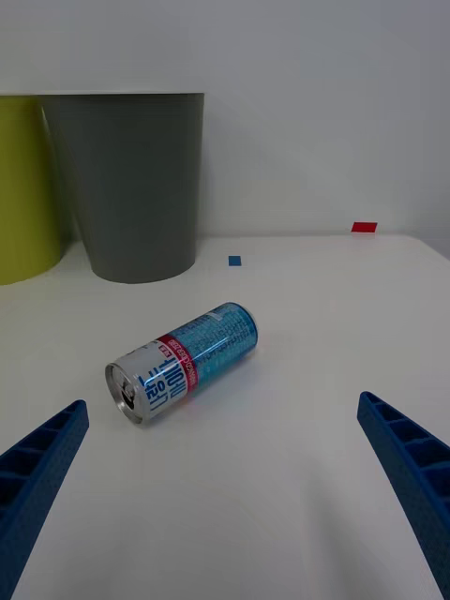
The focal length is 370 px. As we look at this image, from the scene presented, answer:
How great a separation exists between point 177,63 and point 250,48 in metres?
0.106

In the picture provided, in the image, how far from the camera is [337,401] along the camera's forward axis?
1.024ft

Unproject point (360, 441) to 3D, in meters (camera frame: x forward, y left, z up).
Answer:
(0.276, -0.105, -0.104)

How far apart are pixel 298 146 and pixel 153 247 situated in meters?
0.297

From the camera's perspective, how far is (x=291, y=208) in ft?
2.111

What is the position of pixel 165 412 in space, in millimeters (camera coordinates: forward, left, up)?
(302, 46, -90)

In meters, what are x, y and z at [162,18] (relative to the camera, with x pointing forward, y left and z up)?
(0.494, 0.079, 0.387)

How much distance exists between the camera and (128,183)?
1.397 feet

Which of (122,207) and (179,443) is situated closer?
(179,443)

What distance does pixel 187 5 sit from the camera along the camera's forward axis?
0.487m

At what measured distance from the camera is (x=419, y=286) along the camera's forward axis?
496 mm

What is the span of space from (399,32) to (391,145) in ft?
0.495

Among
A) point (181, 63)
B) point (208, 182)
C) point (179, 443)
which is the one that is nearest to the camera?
point (179, 443)

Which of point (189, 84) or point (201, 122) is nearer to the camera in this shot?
point (201, 122)

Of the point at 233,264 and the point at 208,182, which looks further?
the point at 208,182

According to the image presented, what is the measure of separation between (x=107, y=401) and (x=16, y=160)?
1.079 ft

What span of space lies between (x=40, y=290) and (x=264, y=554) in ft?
1.377

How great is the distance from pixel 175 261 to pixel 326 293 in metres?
0.208

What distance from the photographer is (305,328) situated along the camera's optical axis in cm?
40.8

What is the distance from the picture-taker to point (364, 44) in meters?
0.515

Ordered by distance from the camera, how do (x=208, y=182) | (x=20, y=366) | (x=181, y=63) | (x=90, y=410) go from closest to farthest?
1. (x=90, y=410)
2. (x=20, y=366)
3. (x=181, y=63)
4. (x=208, y=182)

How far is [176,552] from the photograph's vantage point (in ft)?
0.689

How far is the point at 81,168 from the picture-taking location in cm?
42.2
